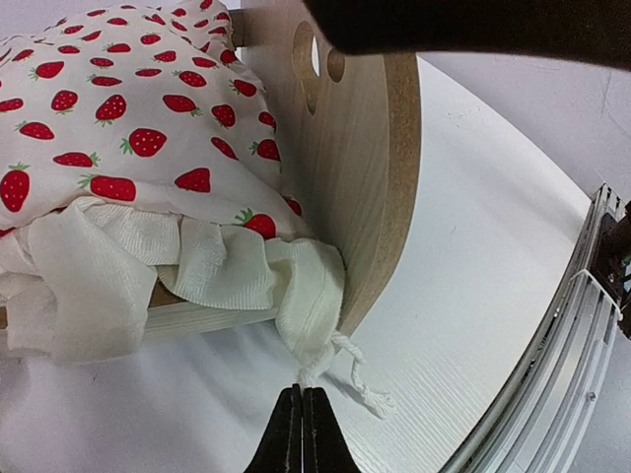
Need depth of the point at (x=241, y=445) from the camera.
19.9 cm
Estimate the distance between the camera and the point at (x=42, y=62).
14.7 cm
Tell me the distance from the viewpoint to the point at (x=360, y=363).
25.0 cm
What's the 3D distance the point at (x=83, y=225) to the point at (x=360, y=363)?
21.9 cm
Is the point at (x=232, y=224) nearer the camera than the point at (x=56, y=385) is? Answer yes or no.
Yes
In this image, which is closer: the point at (x=65, y=385) or the point at (x=83, y=225)?
The point at (x=83, y=225)
Please estimate how far the point at (x=56, y=385) lies from the point at (x=42, y=62).
23.1 cm
